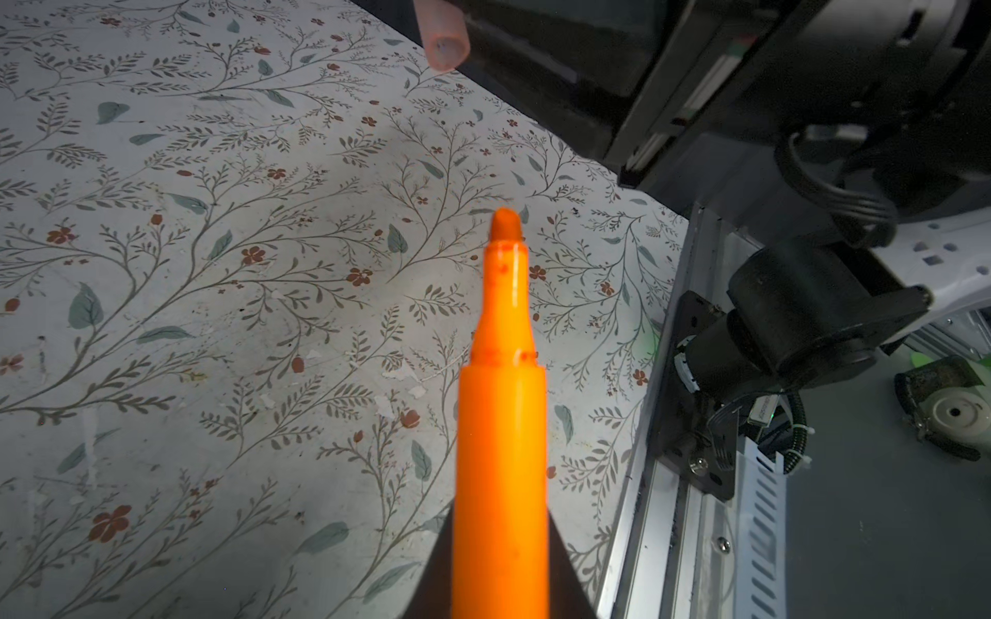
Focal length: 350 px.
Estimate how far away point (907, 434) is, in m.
0.381
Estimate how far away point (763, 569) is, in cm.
24.8
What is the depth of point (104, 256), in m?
0.226
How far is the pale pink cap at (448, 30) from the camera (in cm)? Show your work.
Physical size ≈ 1.5 cm
Edges: (421, 37), (465, 27)
Size in the image = √((465 − 421)² + (37 − 27)²) = 45 px
Depth = focal length × physical size ÷ size in the image = 350 × 1.5 ÷ 45 = 11.7 cm
